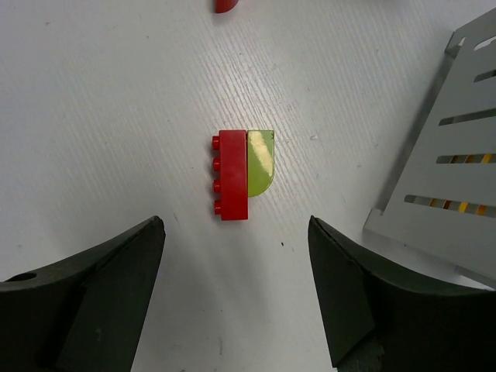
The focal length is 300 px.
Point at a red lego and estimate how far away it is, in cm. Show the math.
Location: (229, 142)
Edges: (228, 130), (231, 219)
Size in pixels = √((231 - 228)² + (219 - 130)²) = 89 px
Actual size ≈ 6.3 cm
Distance from the camera = focal length · actual size / size in pixels = 300 · 6.3 / 89 = 21.2 cm
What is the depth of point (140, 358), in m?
0.246
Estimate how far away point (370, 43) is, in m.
0.252
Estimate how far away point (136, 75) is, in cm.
23.2
